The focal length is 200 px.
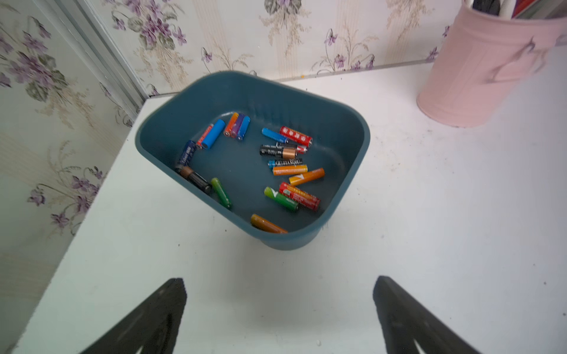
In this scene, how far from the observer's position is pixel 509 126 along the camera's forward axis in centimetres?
25.9

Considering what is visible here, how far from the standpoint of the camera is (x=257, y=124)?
0.312 m

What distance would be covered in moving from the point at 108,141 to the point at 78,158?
0.062 m

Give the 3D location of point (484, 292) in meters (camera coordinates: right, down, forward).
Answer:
(0.170, 0.092, 0.165)

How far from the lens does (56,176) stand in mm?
287

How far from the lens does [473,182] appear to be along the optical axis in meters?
0.221

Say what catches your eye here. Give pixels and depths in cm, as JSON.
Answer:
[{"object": "box", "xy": [276, 92], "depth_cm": 26.2}]

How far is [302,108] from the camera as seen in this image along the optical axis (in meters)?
0.253

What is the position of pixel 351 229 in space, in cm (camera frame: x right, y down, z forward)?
(7.3, 5.3, 20.6)

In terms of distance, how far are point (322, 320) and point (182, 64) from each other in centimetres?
44.9

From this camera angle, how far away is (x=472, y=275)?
172mm

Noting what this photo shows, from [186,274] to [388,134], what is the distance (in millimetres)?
294

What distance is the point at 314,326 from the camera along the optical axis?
16.4cm

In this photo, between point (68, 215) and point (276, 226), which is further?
point (68, 215)

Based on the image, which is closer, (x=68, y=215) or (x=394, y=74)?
(x=68, y=215)

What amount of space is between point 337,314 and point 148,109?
432mm

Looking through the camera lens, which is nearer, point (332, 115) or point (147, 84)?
point (332, 115)

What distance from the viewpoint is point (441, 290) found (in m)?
0.169
